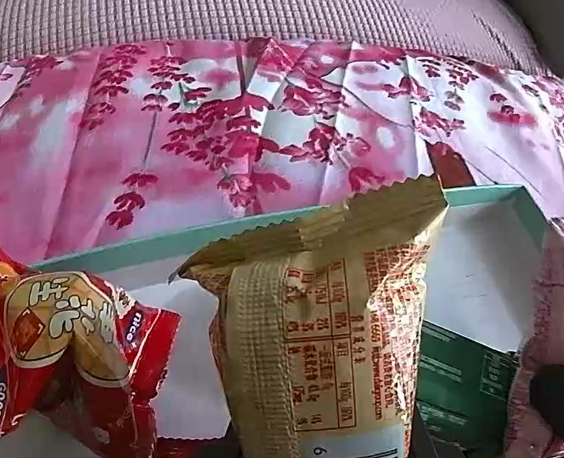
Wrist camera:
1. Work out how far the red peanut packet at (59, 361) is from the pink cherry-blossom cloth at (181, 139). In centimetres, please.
14.9 cm
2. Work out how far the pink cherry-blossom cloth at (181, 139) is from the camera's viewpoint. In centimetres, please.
22.7 cm
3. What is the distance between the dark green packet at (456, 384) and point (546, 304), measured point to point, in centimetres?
4.8 cm
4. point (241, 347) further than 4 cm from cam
Yes
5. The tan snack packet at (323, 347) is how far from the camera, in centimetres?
8.2 cm
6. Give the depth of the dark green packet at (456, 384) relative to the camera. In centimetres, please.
14.3 cm
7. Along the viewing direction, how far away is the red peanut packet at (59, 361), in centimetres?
10.1 cm
